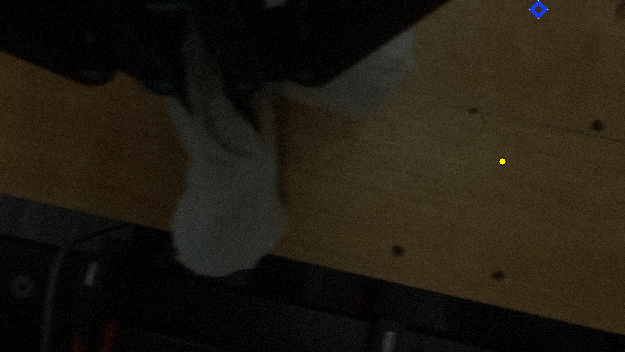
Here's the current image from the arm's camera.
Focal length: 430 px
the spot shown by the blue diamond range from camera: 0.312 meters.
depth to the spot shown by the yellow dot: 0.329 meters.
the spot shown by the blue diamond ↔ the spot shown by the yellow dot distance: 0.112 meters.
